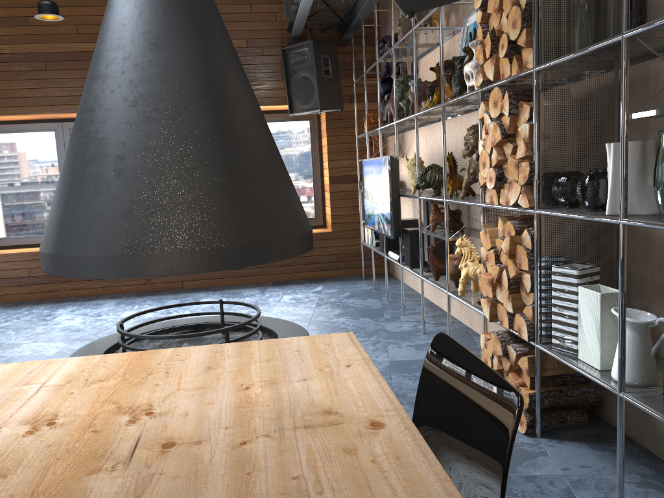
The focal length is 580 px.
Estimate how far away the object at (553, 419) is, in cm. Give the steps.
Endpoints: (519, 423), (587, 414)
Actual size: about 31.0 cm
Size in the image = sqrt((587 - 519)^2 + (423 - 414)^2) = 69 px
Distance from the camera = focal length * actual size / size in the image = 580 * 31.0 / 69 = 260.6 cm
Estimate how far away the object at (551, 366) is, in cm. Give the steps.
Endpoints: (518, 362), (577, 372)
Actual size: about 26.9 cm
Size in the image = sqrt((577 - 518)^2 + (372 - 362)^2) = 60 px
Distance from the camera = focal length * actual size / size in the image = 580 * 26.9 / 60 = 260.0 cm
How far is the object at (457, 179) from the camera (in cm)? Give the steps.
Endpoints: (452, 152), (462, 198)
Actual size: about 29.9 cm
Size in the image = sqrt((462 - 452)^2 + (198 - 152)^2) = 47 px
Distance from the camera = focal length * actual size / size in the image = 580 * 29.9 / 47 = 369.0 cm
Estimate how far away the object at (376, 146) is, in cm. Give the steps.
Endpoints: (377, 135), (377, 157)
Actual size: about 21.6 cm
Size in the image = 157 - 135 = 22 px
Distance from the camera = focal length * actual size / size in the image = 580 * 21.6 / 22 = 569.5 cm
